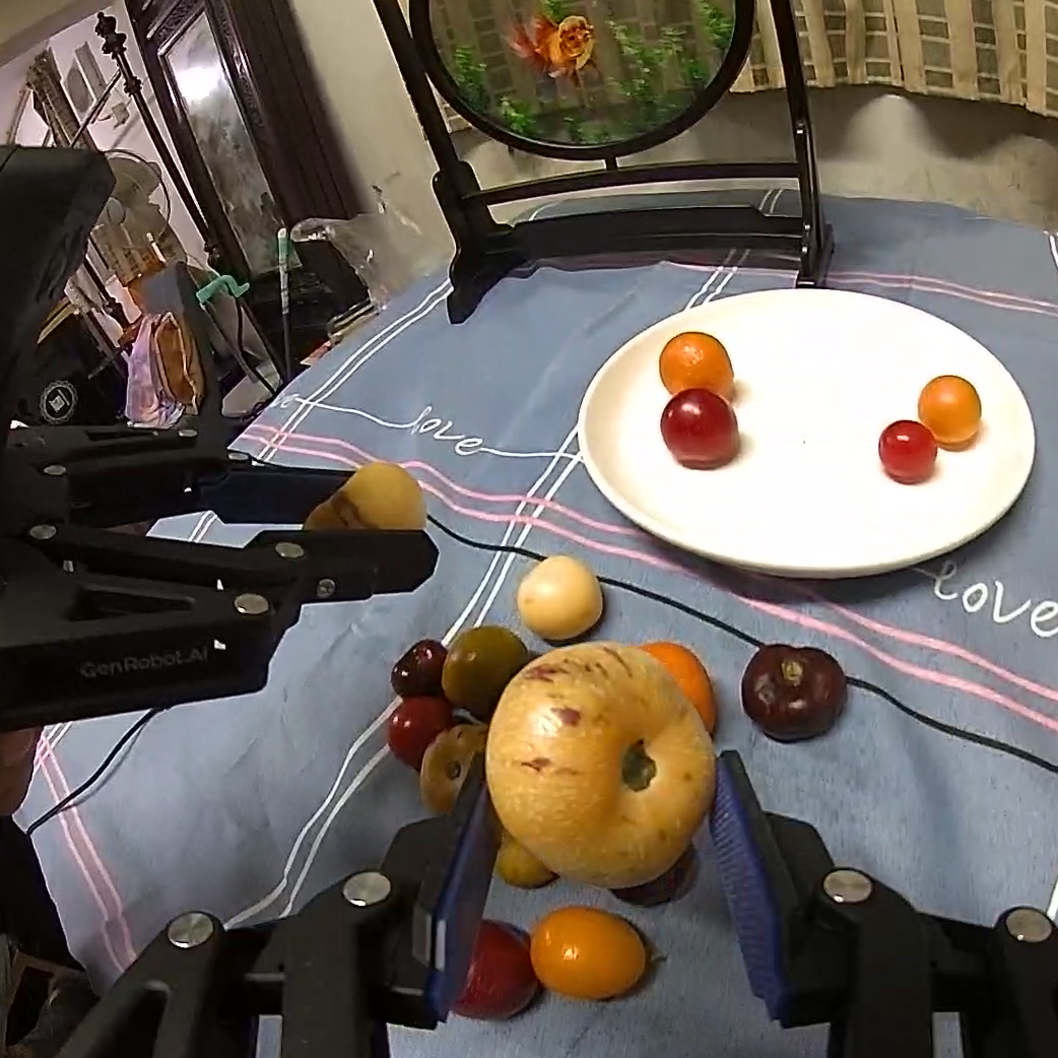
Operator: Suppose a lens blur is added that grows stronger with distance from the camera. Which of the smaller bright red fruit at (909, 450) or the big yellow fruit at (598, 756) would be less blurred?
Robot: the big yellow fruit
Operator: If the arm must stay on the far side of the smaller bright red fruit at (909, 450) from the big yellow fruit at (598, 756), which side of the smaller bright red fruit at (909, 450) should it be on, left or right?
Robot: right
